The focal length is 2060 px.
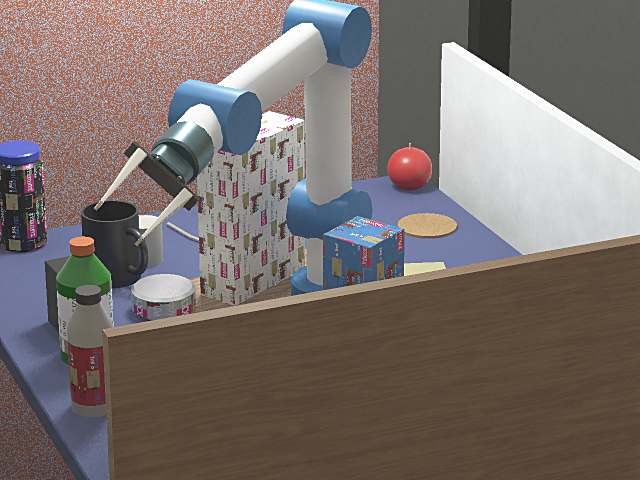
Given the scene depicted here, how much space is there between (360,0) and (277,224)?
60.3 cm

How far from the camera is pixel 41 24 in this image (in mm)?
3054

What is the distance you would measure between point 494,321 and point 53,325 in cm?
67.5

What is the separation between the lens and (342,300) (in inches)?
86.26

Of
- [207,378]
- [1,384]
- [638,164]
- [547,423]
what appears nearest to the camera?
[207,378]

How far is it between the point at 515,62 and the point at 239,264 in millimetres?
3197

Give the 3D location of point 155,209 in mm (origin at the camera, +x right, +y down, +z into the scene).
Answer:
(-259, -48, 3240)

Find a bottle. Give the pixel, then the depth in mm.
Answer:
[87,352], 2422 mm

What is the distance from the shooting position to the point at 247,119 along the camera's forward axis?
8.180ft

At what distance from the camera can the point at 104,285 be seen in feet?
8.363

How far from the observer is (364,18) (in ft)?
8.510

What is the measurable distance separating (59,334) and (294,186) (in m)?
0.402

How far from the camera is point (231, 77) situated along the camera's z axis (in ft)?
8.255

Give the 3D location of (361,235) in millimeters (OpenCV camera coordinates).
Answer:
(49, -5, 2425)

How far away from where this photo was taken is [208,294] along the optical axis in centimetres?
276.4

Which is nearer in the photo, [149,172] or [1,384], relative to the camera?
[149,172]

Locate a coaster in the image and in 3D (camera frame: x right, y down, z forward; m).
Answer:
[427, 225], at (0.156, -0.021, 2.986)

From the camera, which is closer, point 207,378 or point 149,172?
point 207,378

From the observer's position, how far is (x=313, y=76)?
2.605m
